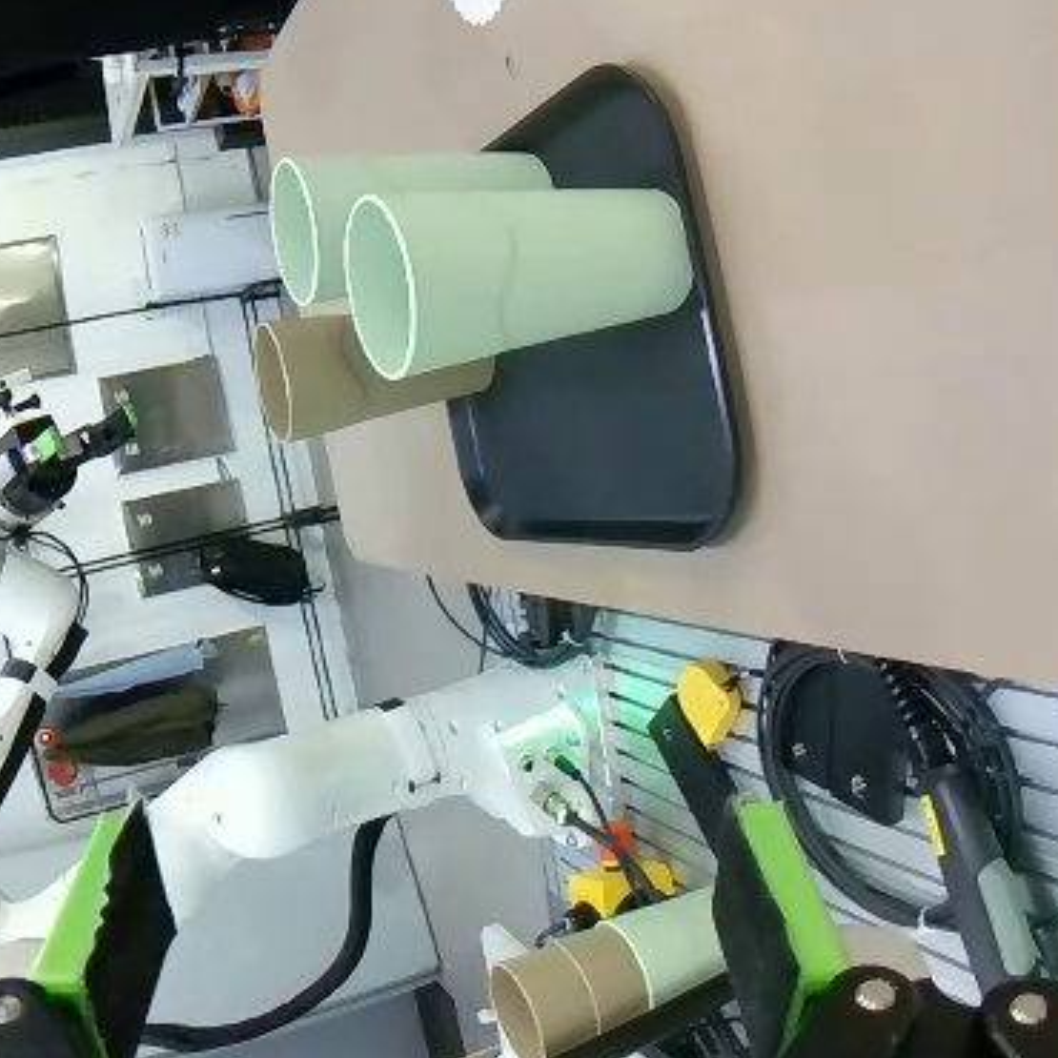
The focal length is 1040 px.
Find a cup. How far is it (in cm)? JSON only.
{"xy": [458, 278], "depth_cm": 43.9}
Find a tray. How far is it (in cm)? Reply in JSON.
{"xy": [599, 441], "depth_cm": 62.9}
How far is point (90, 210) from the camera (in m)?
4.176
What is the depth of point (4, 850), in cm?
402.2
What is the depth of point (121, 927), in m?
0.120
